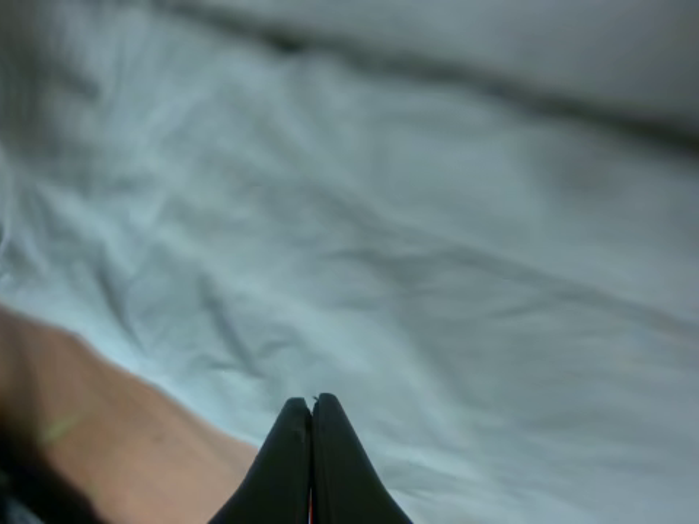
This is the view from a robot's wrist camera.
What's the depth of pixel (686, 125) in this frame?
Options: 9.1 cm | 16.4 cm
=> 16.4 cm
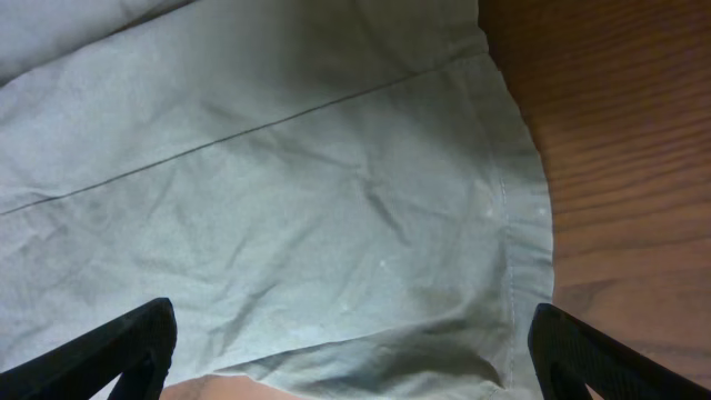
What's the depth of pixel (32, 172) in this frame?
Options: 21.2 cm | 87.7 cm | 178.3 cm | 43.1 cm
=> 21.2 cm
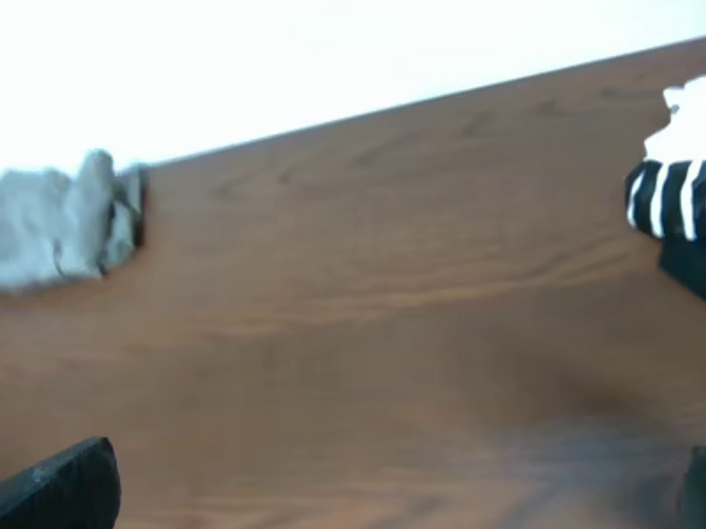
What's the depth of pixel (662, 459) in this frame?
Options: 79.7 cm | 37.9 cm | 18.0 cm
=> 37.9 cm
